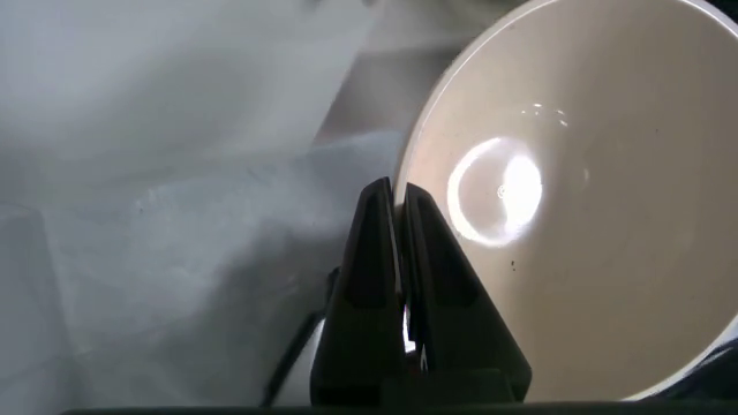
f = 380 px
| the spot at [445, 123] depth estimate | 140mm |
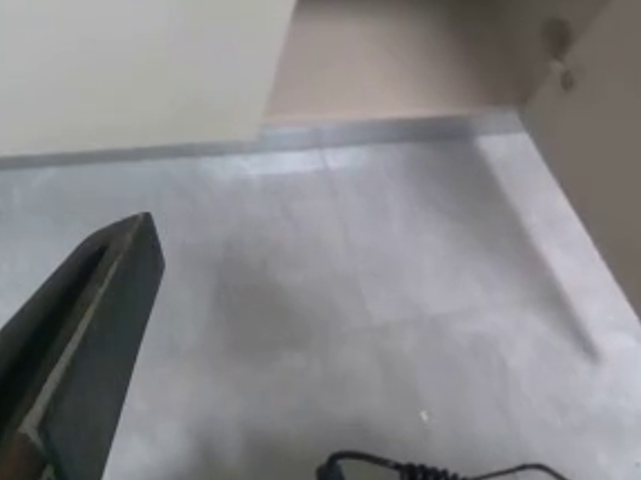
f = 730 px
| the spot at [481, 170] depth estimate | 1080mm |
